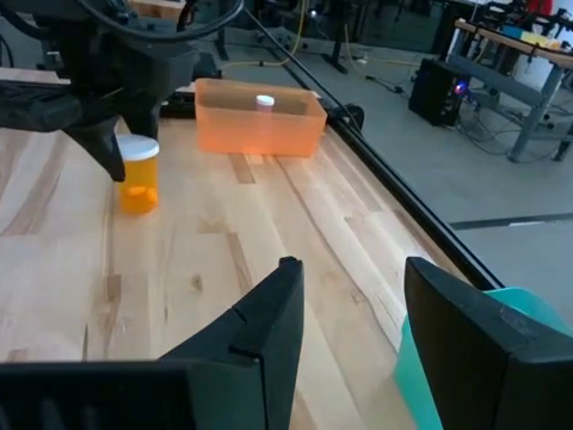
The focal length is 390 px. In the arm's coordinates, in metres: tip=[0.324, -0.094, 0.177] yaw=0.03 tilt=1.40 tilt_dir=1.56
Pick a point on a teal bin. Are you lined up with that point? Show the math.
Teal bin: at (414, 392)
Going straight down, the gripper lands: below the image
Offset right in the image ≈ 0.084 m
Offset up in the image ≈ 0.081 m
Image right, in the arm's axes = (cos(yaw), sin(yaw)) = (cos(0.03), sin(0.03)) = (1.000, 0.030)
Image up, in the arm's axes = (-sin(yaw), cos(yaw)) = (-0.030, 1.000)
Move = offset right * image right + offset up * image up = 0.084 * (1.000, 0.030) + 0.081 * (-0.030, 1.000) = (0.082, 0.084) m
Goal = tip + move = (0.324, -0.094) + (0.082, 0.084) = (0.406, -0.010) m
Length of the move = sqrt(0.082^2 + 0.084^2) = 0.117 m
Lined up (within 0.02 m)? 0.117 >= 0.02, so no
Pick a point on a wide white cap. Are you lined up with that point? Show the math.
Wide white cap: at (139, 147)
Going straight down, the gripper lands: below the image
Offset right in the image ≈ -0.176 m
Offset up in the image ≈ 0.271 m
Image right, in the arm's axes = (cos(yaw), sin(yaw)) = (cos(0.03), sin(0.03)) = (1.000, 0.030)
Image up, in the arm's axes = (-sin(yaw), cos(yaw)) = (-0.030, 1.000)
Move = offset right * image right + offset up * image up = -0.176 * (1.000, 0.030) + 0.271 * (-0.030, 1.000) = (-0.184, 0.266) m
Goal = tip + move = (0.324, -0.094) + (-0.184, 0.266) = (0.140, 0.172) m
Length of the move = sqrt((-0.184)^2 + 0.266^2) = 0.323 m
Lined up (within 0.02 m)? 0.323 >= 0.02, so no
